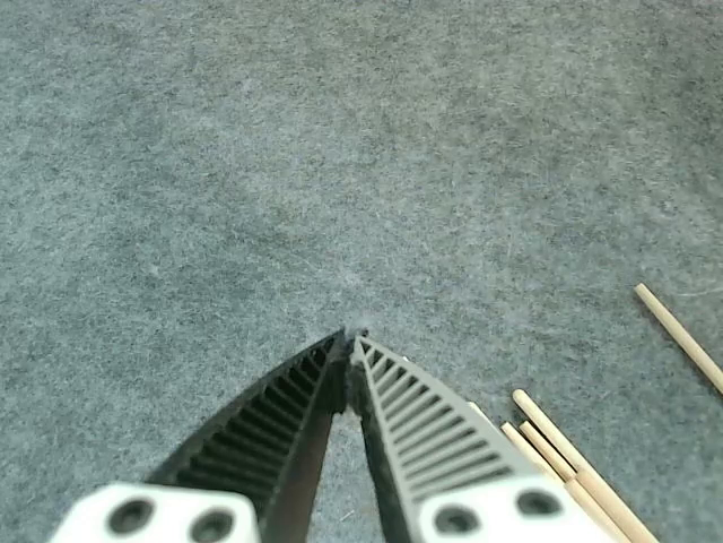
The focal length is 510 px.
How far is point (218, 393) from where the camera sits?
0.208 meters

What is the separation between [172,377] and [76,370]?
0.040 meters

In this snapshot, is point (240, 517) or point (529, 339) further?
point (529, 339)

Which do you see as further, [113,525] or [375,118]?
[375,118]

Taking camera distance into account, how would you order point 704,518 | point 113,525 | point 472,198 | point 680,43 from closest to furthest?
point 113,525, point 704,518, point 472,198, point 680,43

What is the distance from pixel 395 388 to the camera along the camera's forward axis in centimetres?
10.6

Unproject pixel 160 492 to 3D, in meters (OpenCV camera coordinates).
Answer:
(-0.028, 0.031, 0.073)

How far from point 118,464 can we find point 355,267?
0.123m

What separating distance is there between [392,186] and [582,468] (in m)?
0.142

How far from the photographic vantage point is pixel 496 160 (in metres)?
0.248

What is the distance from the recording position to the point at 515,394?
203 millimetres

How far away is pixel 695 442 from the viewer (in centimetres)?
19.9

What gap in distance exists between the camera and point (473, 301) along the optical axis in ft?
0.724

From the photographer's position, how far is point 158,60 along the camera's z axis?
0.275 metres

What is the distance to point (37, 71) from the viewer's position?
0.273 meters

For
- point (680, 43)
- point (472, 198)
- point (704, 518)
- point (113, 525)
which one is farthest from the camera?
point (680, 43)

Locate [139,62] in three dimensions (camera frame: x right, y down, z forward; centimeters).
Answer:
(-11.8, -11.1, 27.4)

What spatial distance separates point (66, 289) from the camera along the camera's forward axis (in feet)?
0.739

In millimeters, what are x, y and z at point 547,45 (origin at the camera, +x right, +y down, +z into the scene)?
(100, -121, 275)

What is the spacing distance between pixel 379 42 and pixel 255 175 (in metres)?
0.103

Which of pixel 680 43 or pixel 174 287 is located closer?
pixel 174 287

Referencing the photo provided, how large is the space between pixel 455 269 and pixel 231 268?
0.329ft
